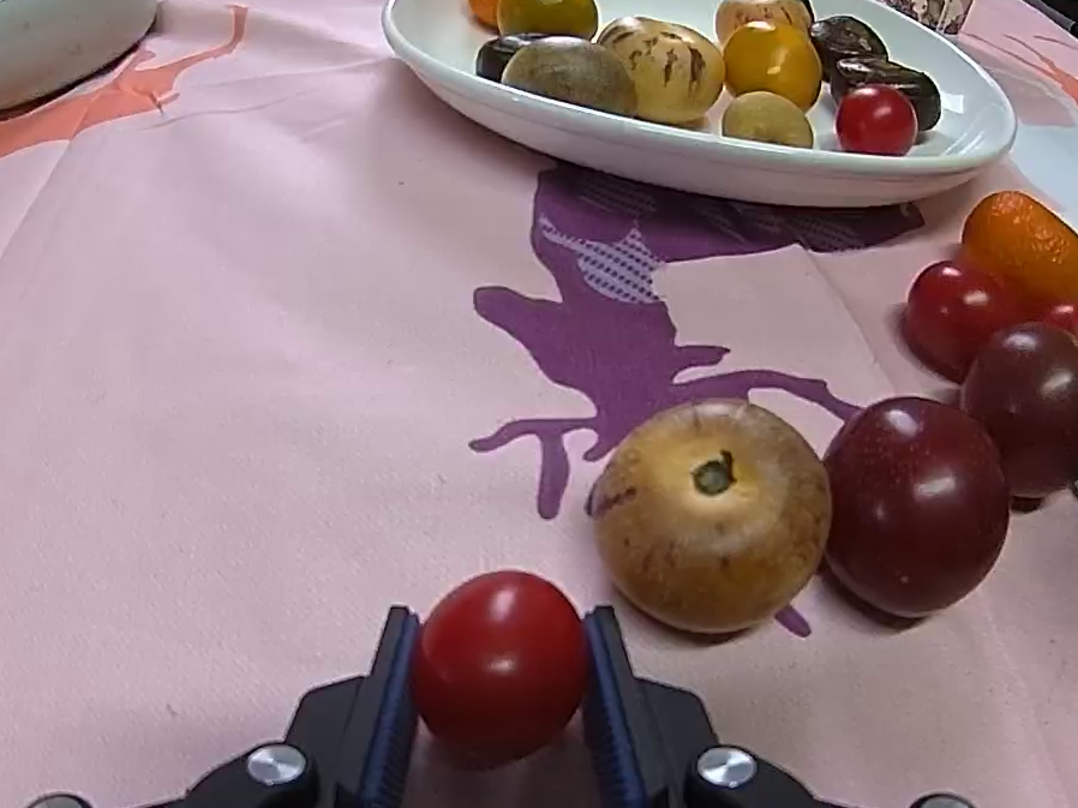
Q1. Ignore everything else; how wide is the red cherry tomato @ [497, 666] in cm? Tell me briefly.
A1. I'd put it at 2.8cm.

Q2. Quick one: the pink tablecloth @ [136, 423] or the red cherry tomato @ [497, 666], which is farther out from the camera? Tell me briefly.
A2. The pink tablecloth, I'd say.

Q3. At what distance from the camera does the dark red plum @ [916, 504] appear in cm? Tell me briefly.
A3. I'd say 11.1cm.

